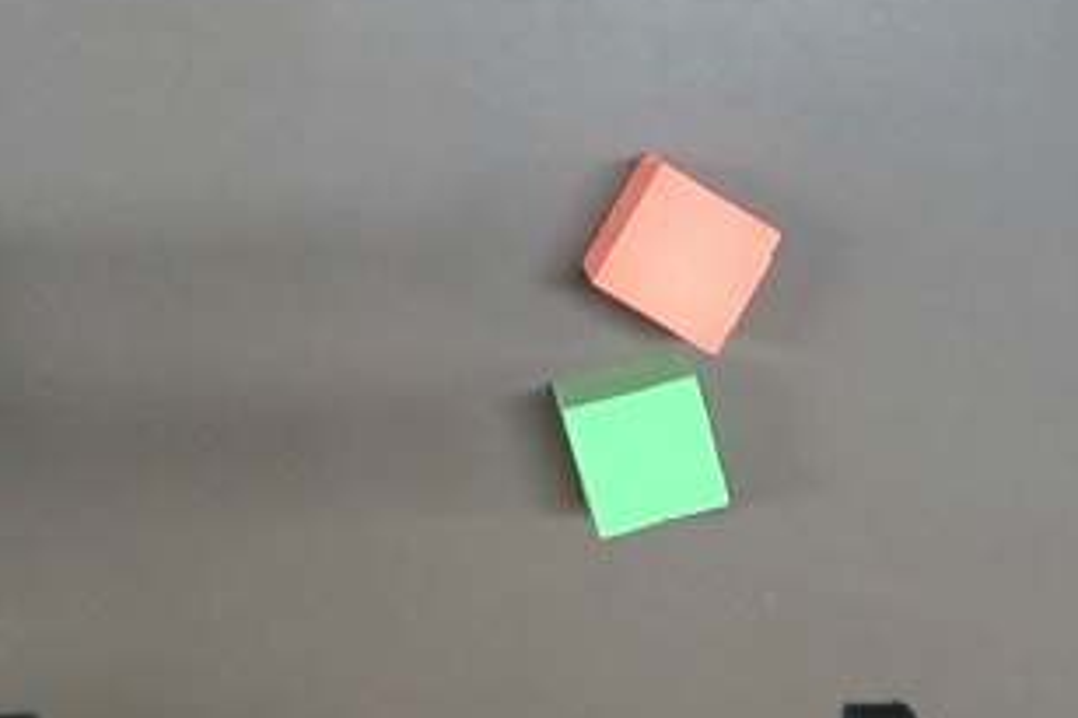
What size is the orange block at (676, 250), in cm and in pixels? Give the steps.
Physical span ~ 7.0 cm
Endpoints: (609, 212), (752, 295)
Span in pixels = sqrt((752 - 609)**2 + (295 - 212)**2) = 165 px
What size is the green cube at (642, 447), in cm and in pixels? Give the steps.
Physical span ~ 6.6 cm
Endpoints: (622, 371), (662, 519)
Span in pixels = sqrt((662 - 622)**2 + (519 - 371)**2) = 153 px
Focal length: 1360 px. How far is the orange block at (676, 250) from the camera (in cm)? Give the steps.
Depth = focal length * physical span / span in pixels = 1360 * 7.0 / 165 = 57.7 cm
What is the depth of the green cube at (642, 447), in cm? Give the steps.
Depth = focal length * physical span / span in pixels = 1360 * 6.6 / 153 = 58.7 cm
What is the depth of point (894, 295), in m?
0.630
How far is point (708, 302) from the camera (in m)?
0.570
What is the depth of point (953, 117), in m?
0.620
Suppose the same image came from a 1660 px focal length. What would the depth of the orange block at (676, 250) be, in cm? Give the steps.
Depth = focal length * physical span / span in pixels = 1660 * 7.0 / 165 = 70.4 cm
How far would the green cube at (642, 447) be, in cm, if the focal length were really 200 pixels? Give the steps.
Depth = focal length * physical span / span in pixels = 200 * 6.6 / 153 = 8.6 cm
